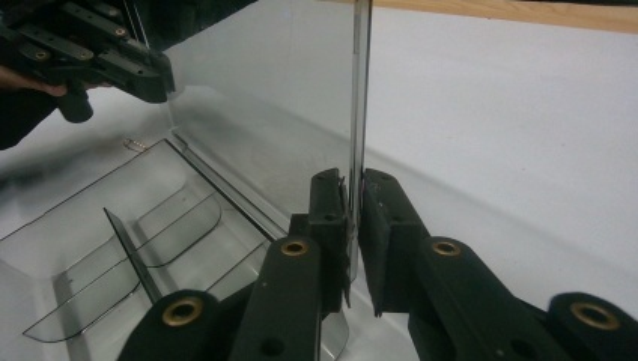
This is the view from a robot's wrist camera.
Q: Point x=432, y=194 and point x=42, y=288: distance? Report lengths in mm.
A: Around 266 mm
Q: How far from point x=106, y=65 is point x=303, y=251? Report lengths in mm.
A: Around 207 mm
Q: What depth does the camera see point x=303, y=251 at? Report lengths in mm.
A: Around 68 mm
